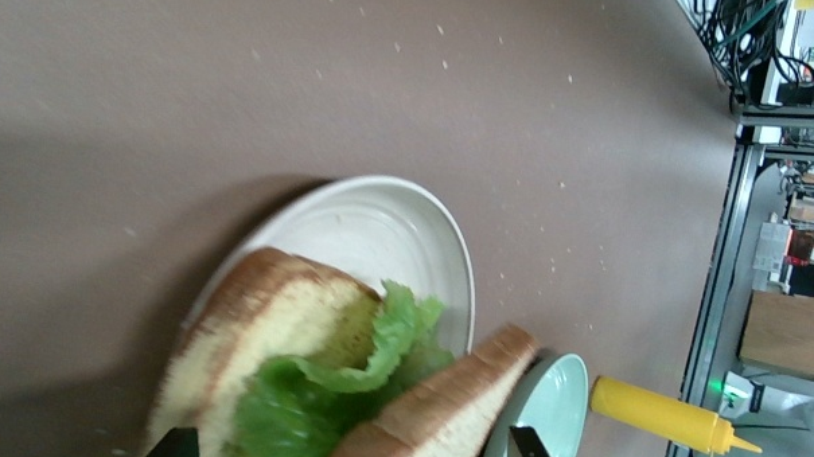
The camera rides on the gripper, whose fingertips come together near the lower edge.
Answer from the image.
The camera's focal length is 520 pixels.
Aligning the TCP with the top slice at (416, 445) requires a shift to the right.
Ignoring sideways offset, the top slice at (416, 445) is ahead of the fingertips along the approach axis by 1.6 cm.
